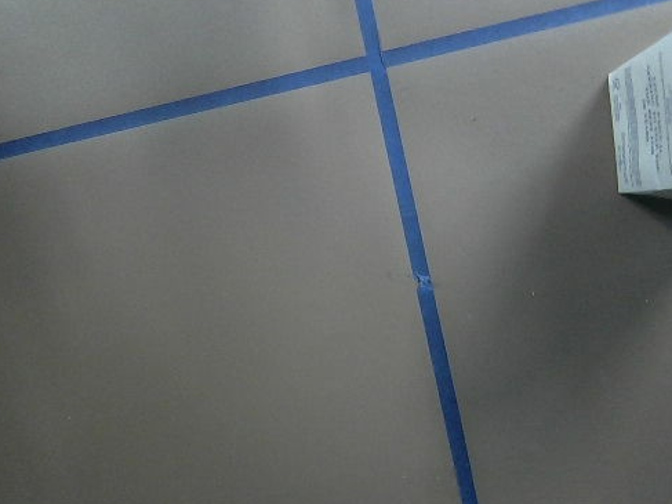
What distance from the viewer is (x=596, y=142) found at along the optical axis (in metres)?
0.367

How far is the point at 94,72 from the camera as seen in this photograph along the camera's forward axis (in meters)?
0.393

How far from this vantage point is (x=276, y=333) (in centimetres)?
39.3

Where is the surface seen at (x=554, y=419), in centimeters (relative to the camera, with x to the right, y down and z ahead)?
(12.9, 9.9, 38.1)

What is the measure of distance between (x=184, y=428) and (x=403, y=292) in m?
0.161

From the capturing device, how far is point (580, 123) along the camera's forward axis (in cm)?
36.7

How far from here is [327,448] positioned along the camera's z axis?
0.395 meters

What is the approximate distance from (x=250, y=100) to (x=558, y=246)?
202 millimetres

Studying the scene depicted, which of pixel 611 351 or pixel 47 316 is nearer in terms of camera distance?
pixel 611 351

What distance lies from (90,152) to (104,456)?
0.624 ft

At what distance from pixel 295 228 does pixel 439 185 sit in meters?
0.089

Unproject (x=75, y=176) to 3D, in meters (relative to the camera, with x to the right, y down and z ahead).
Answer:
(-0.161, -0.047, 0.398)

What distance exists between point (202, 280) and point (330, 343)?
0.087 metres

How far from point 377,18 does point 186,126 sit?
131 millimetres

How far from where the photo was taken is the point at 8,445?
415mm

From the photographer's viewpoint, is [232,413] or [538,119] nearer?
[538,119]

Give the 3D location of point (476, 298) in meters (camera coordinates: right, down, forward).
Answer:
(0.084, 0.028, 0.380)

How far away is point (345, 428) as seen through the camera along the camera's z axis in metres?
0.393

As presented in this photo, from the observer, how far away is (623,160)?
355mm

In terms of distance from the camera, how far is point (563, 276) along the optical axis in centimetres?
37.4

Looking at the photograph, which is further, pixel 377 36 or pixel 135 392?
pixel 135 392
